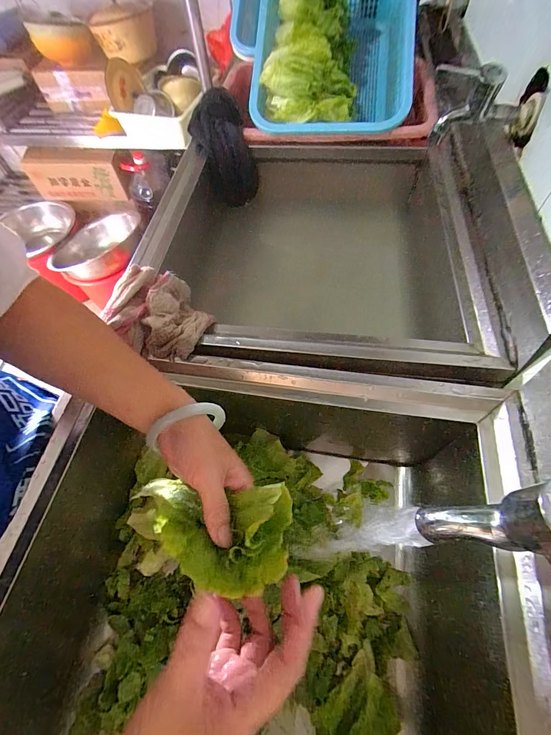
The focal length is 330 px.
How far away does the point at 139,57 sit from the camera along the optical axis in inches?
44.07

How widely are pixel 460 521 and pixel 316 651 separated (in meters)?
0.36

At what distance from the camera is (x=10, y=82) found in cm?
123.4

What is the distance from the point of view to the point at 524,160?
40.0 cm

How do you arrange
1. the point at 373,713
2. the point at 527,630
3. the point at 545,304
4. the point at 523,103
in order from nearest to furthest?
the point at 527,630 → the point at 545,304 → the point at 373,713 → the point at 523,103

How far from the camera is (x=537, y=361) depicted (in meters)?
0.33

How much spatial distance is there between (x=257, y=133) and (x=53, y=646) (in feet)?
2.90

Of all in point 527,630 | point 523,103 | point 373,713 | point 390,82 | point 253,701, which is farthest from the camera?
point 390,82

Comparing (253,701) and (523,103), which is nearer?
(253,701)

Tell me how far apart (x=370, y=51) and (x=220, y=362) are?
2.944ft

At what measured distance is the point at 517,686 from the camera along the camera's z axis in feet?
0.81

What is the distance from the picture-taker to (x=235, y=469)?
0.30m

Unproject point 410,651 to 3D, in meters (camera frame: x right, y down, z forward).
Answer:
(0.166, 0.350, 0.410)

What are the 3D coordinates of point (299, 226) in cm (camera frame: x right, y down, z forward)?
(6.0, -35.5, 83.8)

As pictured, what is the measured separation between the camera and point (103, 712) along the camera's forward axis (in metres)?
0.37

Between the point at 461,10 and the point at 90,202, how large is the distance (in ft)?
4.52

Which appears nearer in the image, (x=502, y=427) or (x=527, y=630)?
(x=527, y=630)

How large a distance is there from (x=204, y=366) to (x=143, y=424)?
0.337 feet

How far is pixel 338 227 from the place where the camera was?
2.666 ft

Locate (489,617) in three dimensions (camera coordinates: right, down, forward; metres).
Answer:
(0.255, 0.298, 0.396)

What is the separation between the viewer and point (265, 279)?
1.05 m

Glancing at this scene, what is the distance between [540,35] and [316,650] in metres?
1.25
